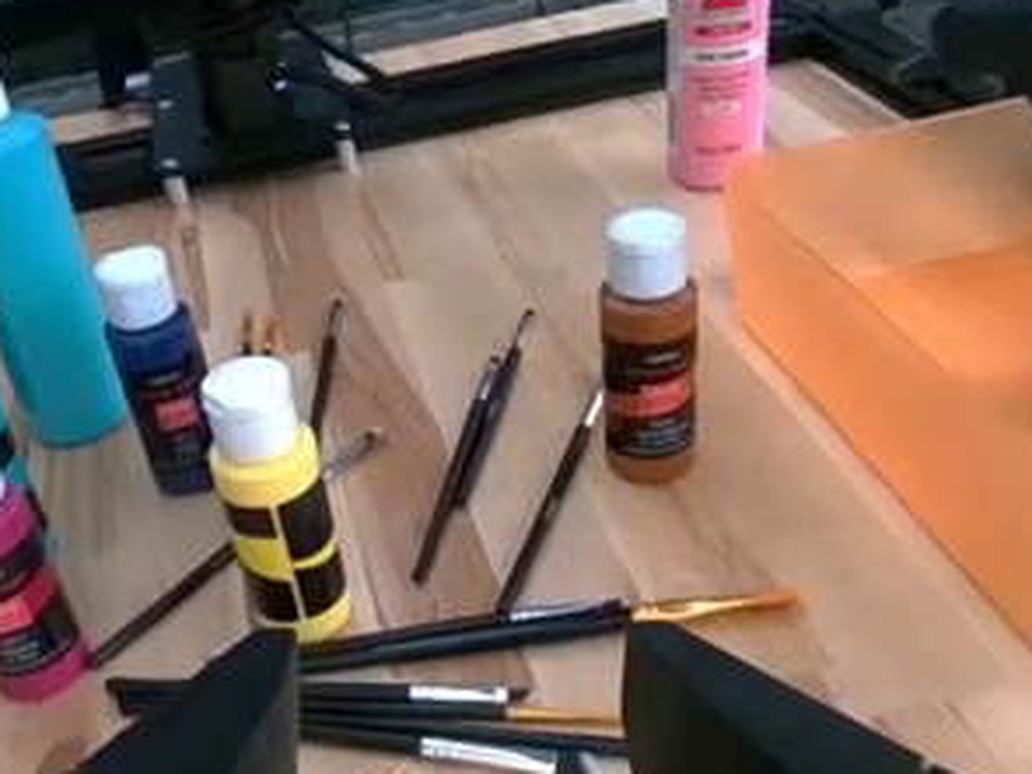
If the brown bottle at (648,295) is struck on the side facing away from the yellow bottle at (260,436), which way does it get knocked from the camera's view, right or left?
left
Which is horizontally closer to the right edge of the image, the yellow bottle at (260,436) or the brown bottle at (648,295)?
the brown bottle
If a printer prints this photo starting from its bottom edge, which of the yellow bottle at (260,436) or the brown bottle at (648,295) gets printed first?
the yellow bottle
